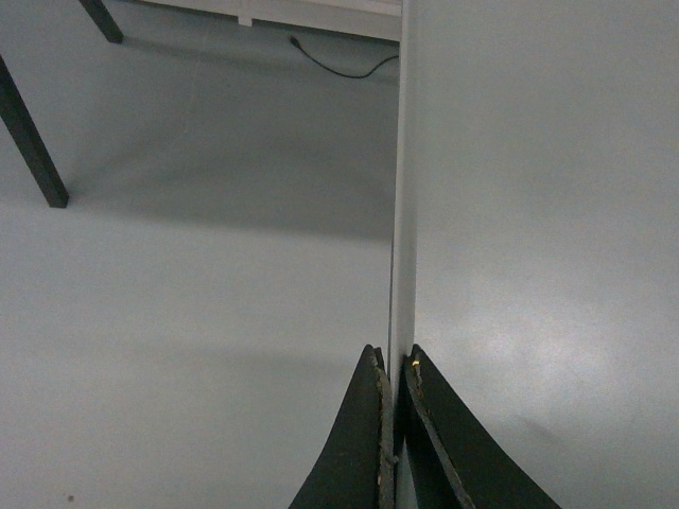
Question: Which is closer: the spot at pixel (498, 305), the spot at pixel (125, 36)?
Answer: the spot at pixel (498, 305)

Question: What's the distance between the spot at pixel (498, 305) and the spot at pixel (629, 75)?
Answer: 104 mm

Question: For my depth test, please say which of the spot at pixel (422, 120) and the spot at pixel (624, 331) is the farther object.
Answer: the spot at pixel (422, 120)

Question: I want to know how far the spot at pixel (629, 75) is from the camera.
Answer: 151 mm

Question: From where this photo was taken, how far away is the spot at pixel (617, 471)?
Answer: 95 mm

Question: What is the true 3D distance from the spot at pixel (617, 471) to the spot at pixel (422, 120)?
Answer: 113 mm

